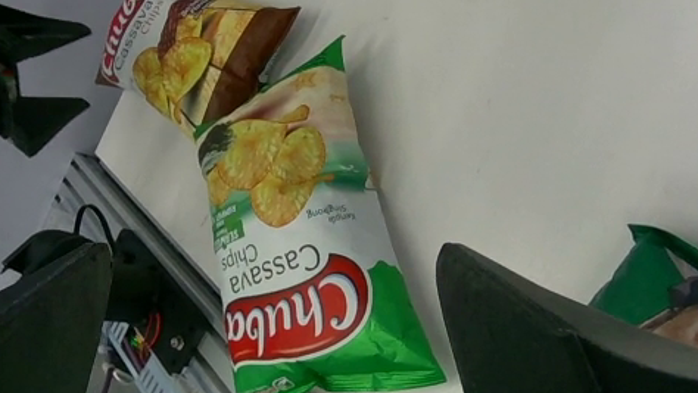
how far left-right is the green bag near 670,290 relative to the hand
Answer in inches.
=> 7.7 inches right
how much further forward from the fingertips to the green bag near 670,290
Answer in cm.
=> Roughly 5.7 centimeters
